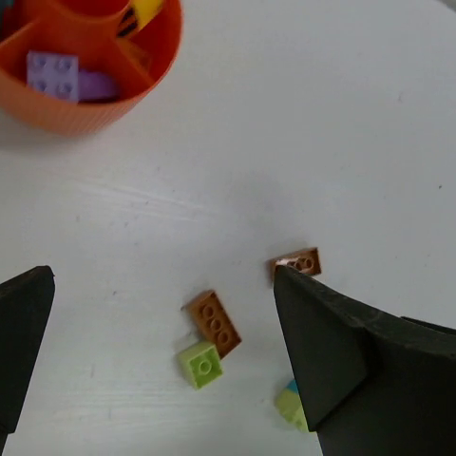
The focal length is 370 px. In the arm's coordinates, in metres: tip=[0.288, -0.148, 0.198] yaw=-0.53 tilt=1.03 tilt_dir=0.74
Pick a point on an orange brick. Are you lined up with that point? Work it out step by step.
Orange brick: at (207, 313)
Going straight down, the gripper lands at: (74, 267)
Offset right in the picture ≈ 0.129 m
Offset up in the picture ≈ -0.047 m
Picture right, in the arm's axes = (cos(yaw), sin(yaw)) = (cos(-0.53), sin(-0.53)) = (0.863, -0.506)
Picture up, in the arm's axes = (-sin(yaw), cos(yaw)) = (0.506, 0.863)
Move = offset right · picture right + offset up · picture up = 0.129 · (0.863, -0.506) + (-0.047) · (0.506, 0.863) = (0.088, -0.106) m
Target = tip + move = (0.288, -0.148) + (0.088, -0.106) = (0.376, -0.254) m
Distance to move = √(0.088² + (-0.106)²) = 0.138 m
Lined up (within 0.02 m)? 0.138 ≥ 0.02, so no
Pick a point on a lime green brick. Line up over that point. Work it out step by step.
Lime green brick: at (201, 363)
Going straight down, the gripper lands at: (74, 267)
Offset right in the picture ≈ 0.115 m
Offset up in the picture ≈ -0.091 m
Picture right, in the arm's axes = (cos(yaw), sin(yaw)) = (cos(-0.53), sin(-0.53)) = (0.863, -0.506)
Picture up, in the arm's axes = (-sin(yaw), cos(yaw)) = (0.506, 0.863)
Move = offset right · picture right + offset up · picture up = 0.115 · (0.863, -0.506) + (-0.091) · (0.506, 0.863) = (0.053, -0.137) m
Target = tip + move = (0.288, -0.148) + (0.053, -0.137) = (0.341, -0.285) m
Distance to move = √(0.053² + (-0.137)²) = 0.147 m
Already lined up (within 0.02 m)? 0.147 ≥ 0.02, so no
